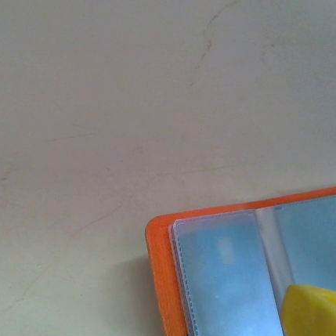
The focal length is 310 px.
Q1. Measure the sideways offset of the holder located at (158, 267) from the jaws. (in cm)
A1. right by 1.2 cm

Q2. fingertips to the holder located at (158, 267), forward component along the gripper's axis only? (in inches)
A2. approx. 1.0 in

